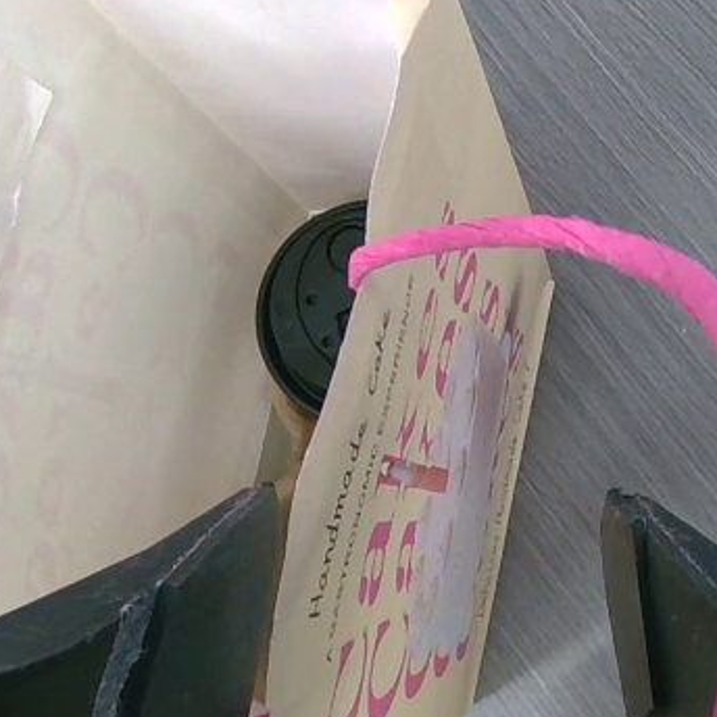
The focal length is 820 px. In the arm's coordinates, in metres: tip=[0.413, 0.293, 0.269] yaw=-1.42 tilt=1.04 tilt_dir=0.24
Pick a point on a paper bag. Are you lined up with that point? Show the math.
Paper bag: pixel (405, 486)
Going straight down, the gripper lands at: (525, 533)
Error right in the image ≈ -0.018 m
Error up in the image ≈ 0.009 m
Image right, in the arm's axes = (cos(yaw), sin(yaw)) = (cos(-1.42), sin(-1.42)) = (0.150, -0.989)
Image up, in the arm's axes = (-sin(yaw), cos(yaw)) = (0.989, 0.150)
Move = error right × image right + error up × image up = -0.018 × (0.150, -0.989) + 0.009 × (0.989, 0.150) = (0.006, 0.019) m
Goal = tip + move = (0.413, 0.293) + (0.006, 0.019) = (0.419, 0.312) m
Distance to move = √(0.006² + 0.019²) = 0.01992 m
Lined up (within 0.02 m)? 0.01992 < 0.02, so yes
